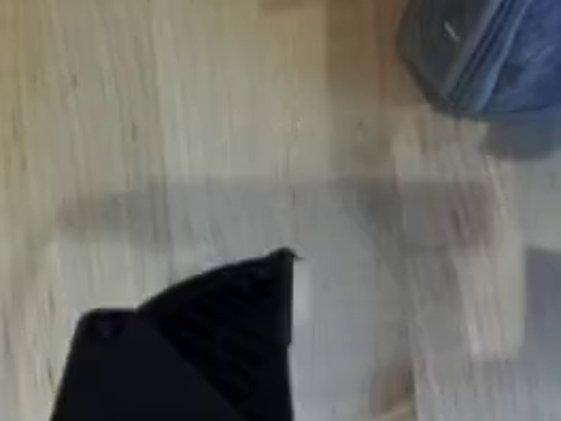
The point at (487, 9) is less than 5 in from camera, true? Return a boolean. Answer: false
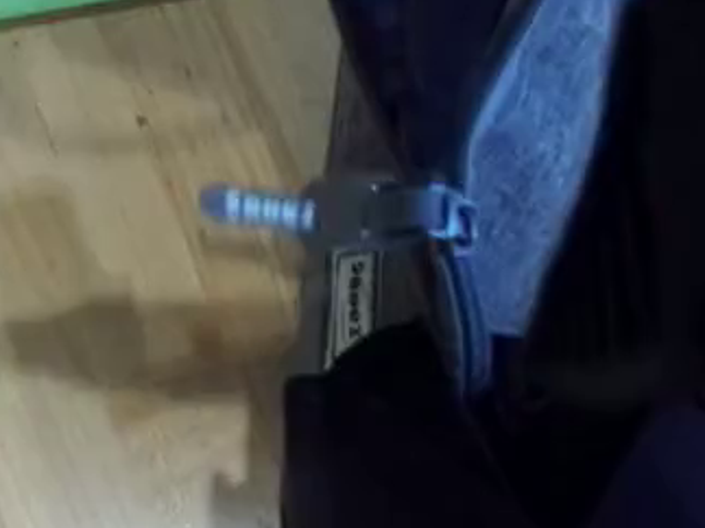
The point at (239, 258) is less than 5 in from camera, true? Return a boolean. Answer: false
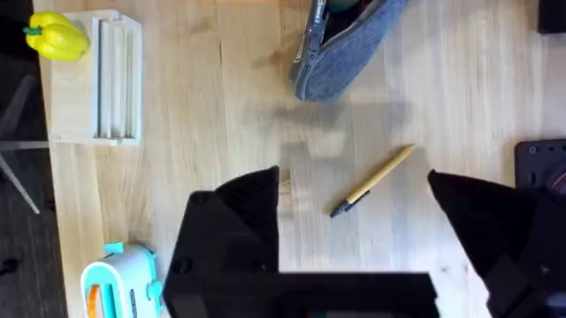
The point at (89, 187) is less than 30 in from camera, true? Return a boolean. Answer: true
